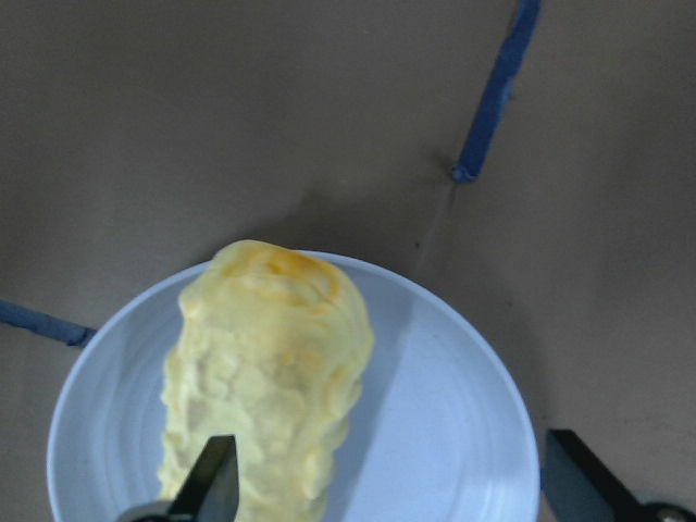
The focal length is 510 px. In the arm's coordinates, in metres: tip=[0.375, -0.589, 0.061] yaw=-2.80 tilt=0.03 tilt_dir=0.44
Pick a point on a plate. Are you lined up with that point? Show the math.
Plate: pixel (438, 448)
Where the gripper would land: (382, 379)
Offset right in the image: about 0.024 m
Offset up in the image: about -0.032 m
Image right, in the arm's axes = (cos(yaw), sin(yaw)) = (cos(-2.80), sin(-2.80)) = (-0.942, -0.335)
Image up, in the arm's axes = (-sin(yaw), cos(yaw)) = (0.335, -0.942)
Move = offset right * image right + offset up * image up = 0.024 * (-0.942, -0.335) + (-0.032) * (0.335, -0.942) = (-0.033, 0.022) m
Target = tip + move = (0.375, -0.589) + (-0.033, 0.022) = (0.342, -0.567) m
Length of the move = sqrt((-0.033)^2 + 0.022^2) = 0.040 m
Lined up (within 0.02 m)? 0.040 >= 0.02, so no
